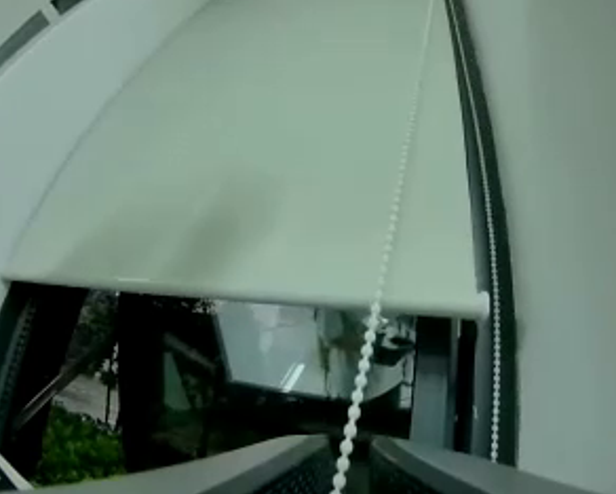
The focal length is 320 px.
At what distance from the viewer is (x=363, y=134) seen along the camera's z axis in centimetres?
31.1

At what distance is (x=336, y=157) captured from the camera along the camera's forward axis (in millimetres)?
300

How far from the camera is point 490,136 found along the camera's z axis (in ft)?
1.06

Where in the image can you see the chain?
(351, 431)

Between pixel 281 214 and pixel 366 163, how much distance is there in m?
0.09

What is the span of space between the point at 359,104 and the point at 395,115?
47 mm

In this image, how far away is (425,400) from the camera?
241mm

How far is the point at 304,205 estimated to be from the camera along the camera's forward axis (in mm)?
275

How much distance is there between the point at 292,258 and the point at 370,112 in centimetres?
18.9

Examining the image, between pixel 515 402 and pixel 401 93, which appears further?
pixel 401 93

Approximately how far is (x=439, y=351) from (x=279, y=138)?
0.27 metres

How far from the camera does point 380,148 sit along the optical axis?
11.52 inches

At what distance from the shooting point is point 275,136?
34.5cm

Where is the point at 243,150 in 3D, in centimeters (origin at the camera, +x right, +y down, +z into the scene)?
(-7.0, -10.3, 34.5)

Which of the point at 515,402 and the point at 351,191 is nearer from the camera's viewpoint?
the point at 515,402

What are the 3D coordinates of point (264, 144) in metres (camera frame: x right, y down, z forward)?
(-0.047, -0.109, 0.341)

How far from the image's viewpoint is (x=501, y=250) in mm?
255
